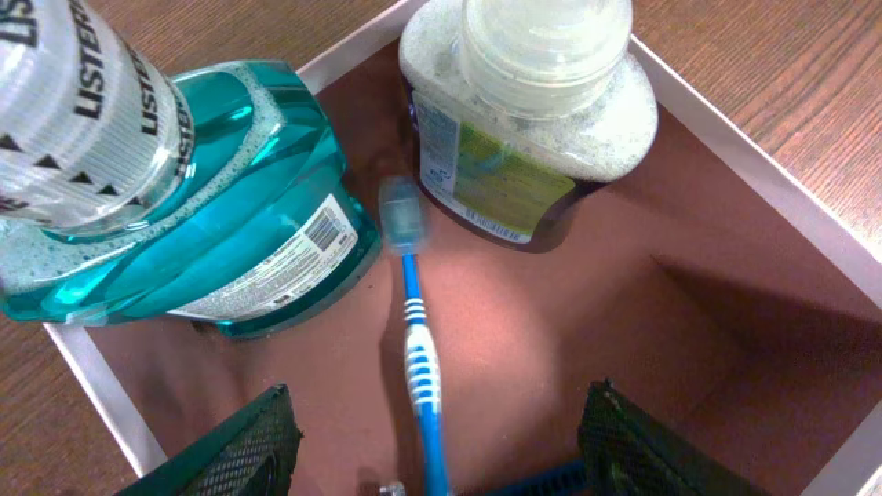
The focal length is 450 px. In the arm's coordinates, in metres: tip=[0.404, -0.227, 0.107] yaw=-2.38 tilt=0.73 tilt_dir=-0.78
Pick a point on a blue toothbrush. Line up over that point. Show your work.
Blue toothbrush: at (416, 331)
Spot straight below the gripper: (445, 390)
Error right in the image ≈ -0.012 m
Error up in the image ≈ 0.025 m
Image right, in the arm's axes = (cos(yaw), sin(yaw)) = (cos(-2.38), sin(-2.38)) = (-0.724, -0.690)
Image up, in the arm's axes = (-sin(yaw), cos(yaw)) = (0.690, -0.724)
Move = error right * image right + error up * image up = -0.012 * (-0.724, -0.690) + 0.025 * (0.690, -0.724) = (0.026, -0.010) m
New position = tip + move = (0.404, -0.227) + (0.026, -0.010) = (0.430, -0.237) m
Distance to move = sqrt(0.026^2 + (-0.010)^2) = 0.028 m
Lined up before the move (within 0.02 m)? 0.028 >= 0.02, so no
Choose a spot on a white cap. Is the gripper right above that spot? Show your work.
White cap: at (546, 53)
Spot straight below the gripper: (445, 390)
Error right in the image ≈ 0.025 m
Error up in the image ≈ 0.078 m
Image right, in the arm's axes = (cos(yaw), sin(yaw)) = (cos(-2.38), sin(-2.38)) = (-0.724, -0.690)
Image up, in the arm's axes = (-sin(yaw), cos(yaw)) = (0.690, -0.724)
Move = error right * image right + error up * image up = 0.025 * (-0.724, -0.690) + 0.078 * (0.690, -0.724) = (0.036, -0.074) m
New position = tip + move = (0.404, -0.227) + (0.036, -0.074) = (0.440, -0.301) m
Distance to move = sqrt(0.036^2 + (-0.074)^2) = 0.082 m
Lined up (within 0.02 m)? 0.082 >= 0.02, so no
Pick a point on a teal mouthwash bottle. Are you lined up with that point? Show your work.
Teal mouthwash bottle: at (236, 207)
Spot straight below the gripper: (445, 390)
Error right in the image ≈ -0.042 m
Error up in the image ≈ 0.040 m
Image right, in the arm's axes = (cos(yaw), sin(yaw)) = (cos(-2.38), sin(-2.38)) = (-0.724, -0.690)
Image up, in the arm's axes = (-sin(yaw), cos(yaw)) = (0.690, -0.724)
Move = error right * image right + error up * image up = -0.042 * (-0.724, -0.690) + 0.040 * (0.690, -0.724) = (0.058, 0.000) m
New position = tip + move = (0.404, -0.227) + (0.058, 0.000) = (0.462, -0.227) m
Distance to move = sqrt(0.058^2 + 0.000^2) = 0.058 m
Lined up (within 0.02 m)? 0.058 >= 0.02, so no
